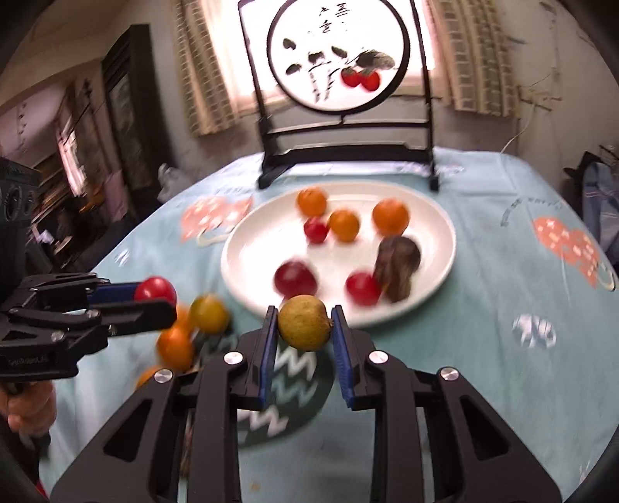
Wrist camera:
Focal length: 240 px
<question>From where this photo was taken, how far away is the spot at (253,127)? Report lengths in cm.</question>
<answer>112.8 cm.</answer>
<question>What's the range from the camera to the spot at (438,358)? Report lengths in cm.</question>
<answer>14.7 cm.</answer>
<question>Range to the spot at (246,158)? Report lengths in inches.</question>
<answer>28.5 in.</answer>
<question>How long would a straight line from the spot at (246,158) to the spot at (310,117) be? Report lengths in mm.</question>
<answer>479 mm.</answer>
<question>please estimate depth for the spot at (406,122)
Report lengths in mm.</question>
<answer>365 mm.</answer>
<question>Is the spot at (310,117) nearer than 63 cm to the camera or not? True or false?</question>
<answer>False.</answer>
